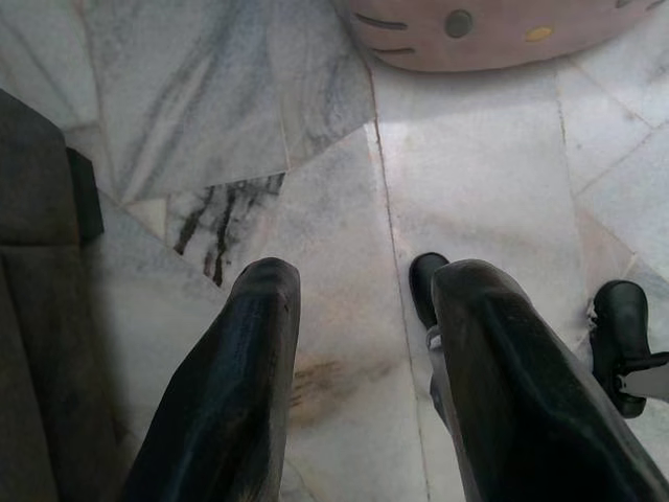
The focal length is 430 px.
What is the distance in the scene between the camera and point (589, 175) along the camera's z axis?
614 millimetres

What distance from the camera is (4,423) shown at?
1.381 feet

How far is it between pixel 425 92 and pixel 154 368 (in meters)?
0.60

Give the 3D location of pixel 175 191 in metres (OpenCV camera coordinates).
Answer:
(-0.258, -0.090, 0.668)

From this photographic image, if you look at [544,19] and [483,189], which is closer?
[544,19]

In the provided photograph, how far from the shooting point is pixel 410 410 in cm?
63.9

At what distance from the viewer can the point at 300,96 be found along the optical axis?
2.113 feet

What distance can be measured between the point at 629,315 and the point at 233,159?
0.61m

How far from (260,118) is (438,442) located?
22.15 inches

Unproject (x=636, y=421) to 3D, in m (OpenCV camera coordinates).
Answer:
(0.438, 0.255, 0.619)

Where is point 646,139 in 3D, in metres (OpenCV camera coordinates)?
(0.445, -0.157, 0.607)

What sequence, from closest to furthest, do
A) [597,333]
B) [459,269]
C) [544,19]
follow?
[459,269]
[544,19]
[597,333]

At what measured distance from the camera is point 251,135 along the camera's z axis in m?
0.65

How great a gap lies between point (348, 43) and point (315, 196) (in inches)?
9.19

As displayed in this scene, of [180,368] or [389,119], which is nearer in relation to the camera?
[180,368]

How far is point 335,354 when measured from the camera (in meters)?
0.64

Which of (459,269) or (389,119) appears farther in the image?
(389,119)

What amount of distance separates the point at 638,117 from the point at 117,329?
2.815ft

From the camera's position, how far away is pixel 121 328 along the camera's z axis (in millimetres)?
683

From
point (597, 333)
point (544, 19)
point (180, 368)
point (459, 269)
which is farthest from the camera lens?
point (597, 333)

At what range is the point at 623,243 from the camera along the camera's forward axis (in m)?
0.61

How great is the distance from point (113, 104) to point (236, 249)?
0.31m

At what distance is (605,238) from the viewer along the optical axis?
0.62m
